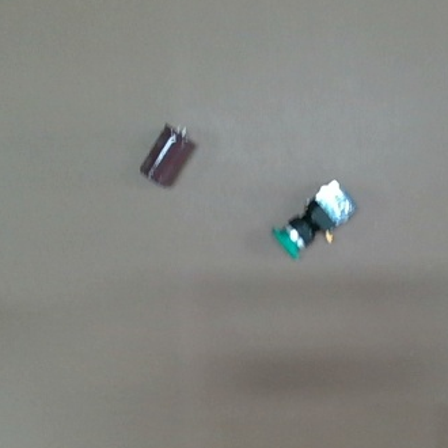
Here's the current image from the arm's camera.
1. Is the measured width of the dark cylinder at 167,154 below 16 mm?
No.
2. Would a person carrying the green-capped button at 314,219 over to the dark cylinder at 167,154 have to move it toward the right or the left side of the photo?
Left.
